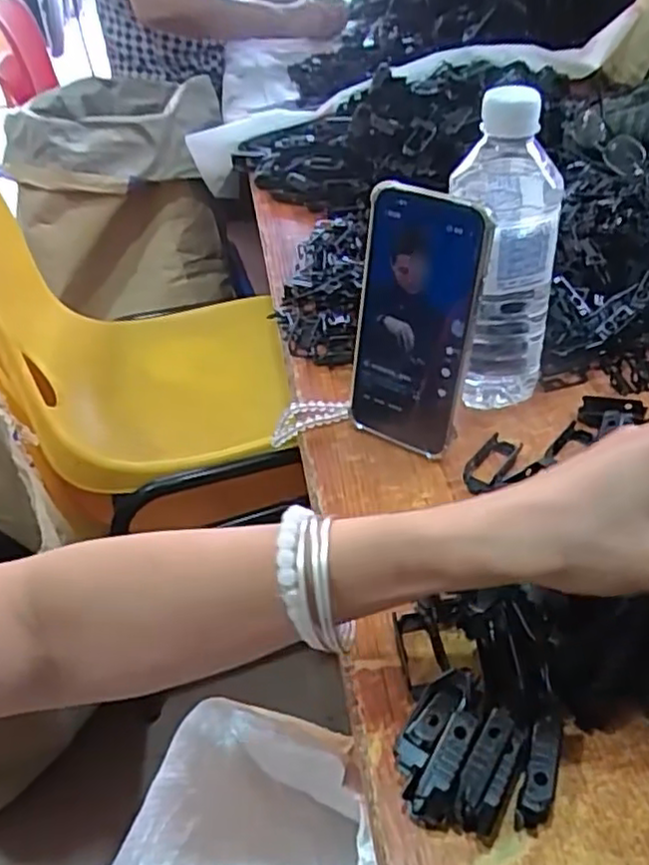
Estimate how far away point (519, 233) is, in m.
0.419
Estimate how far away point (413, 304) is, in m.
0.438
